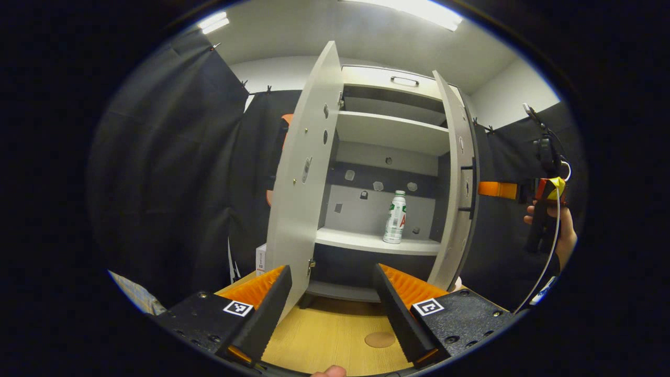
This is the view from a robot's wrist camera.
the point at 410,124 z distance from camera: 45.4 centimetres
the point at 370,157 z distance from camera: 70.7 centimetres
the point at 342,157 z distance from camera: 72.4 centimetres
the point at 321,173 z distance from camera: 39.3 centimetres
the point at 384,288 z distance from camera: 10.5 centimetres
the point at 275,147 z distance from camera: 91.3 centimetres
